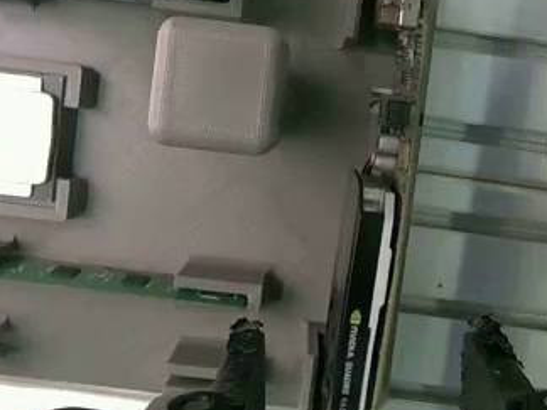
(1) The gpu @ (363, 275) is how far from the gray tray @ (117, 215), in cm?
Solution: 12.6 cm
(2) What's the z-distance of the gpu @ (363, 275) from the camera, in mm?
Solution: 217 mm
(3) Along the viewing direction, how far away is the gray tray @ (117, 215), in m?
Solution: 0.296 m
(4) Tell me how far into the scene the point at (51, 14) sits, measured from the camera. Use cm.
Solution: 28.5 cm
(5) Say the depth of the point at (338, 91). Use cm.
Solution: 28.3 cm
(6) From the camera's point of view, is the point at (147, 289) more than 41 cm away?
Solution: no
